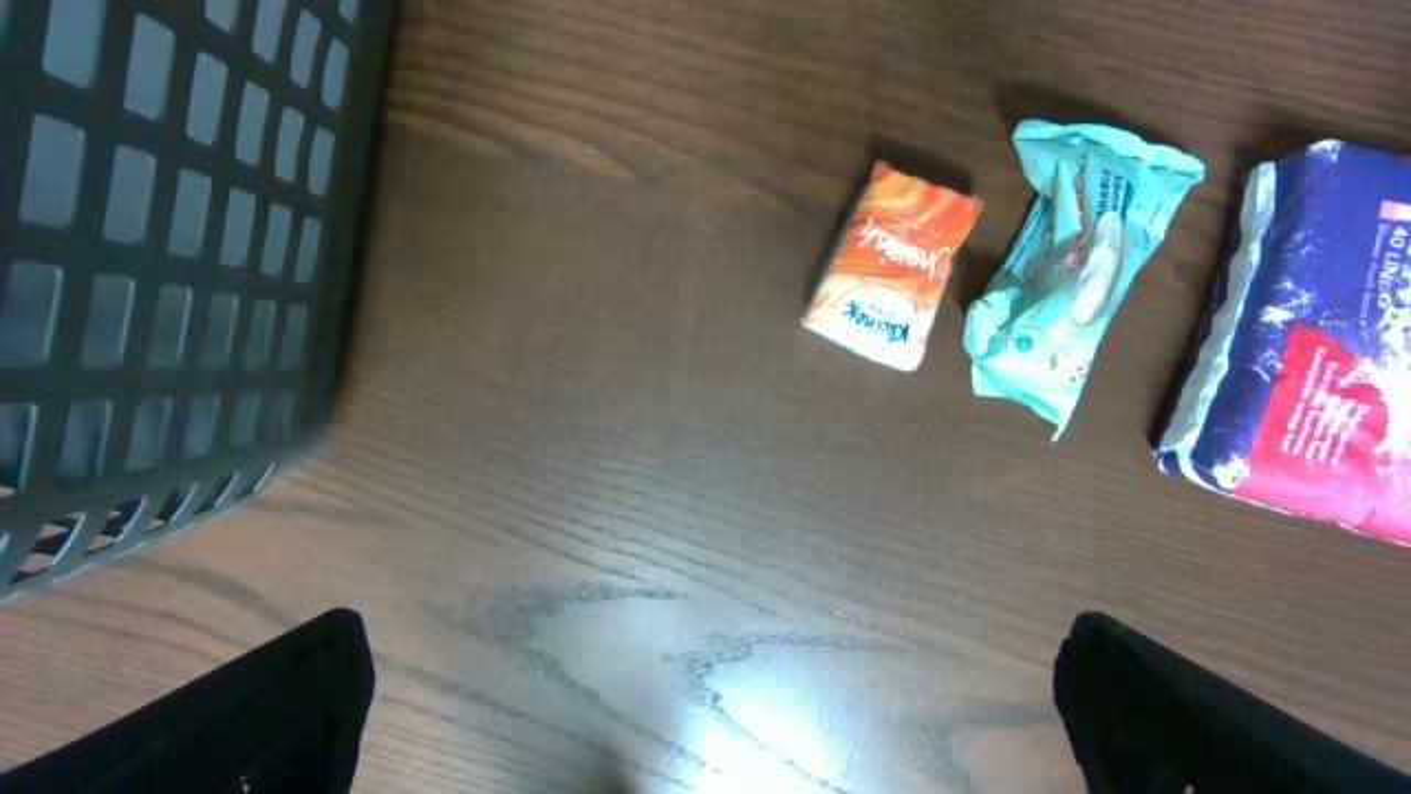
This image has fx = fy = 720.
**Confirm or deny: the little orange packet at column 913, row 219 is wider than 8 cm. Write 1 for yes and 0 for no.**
0

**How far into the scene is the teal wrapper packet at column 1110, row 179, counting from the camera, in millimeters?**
271 mm from the camera.

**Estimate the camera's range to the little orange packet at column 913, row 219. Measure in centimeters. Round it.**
Maybe 28 cm.

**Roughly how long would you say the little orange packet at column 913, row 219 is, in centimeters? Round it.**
Probably 7 cm.

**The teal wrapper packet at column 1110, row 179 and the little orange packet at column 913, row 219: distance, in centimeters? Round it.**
Somewhere around 7 cm.

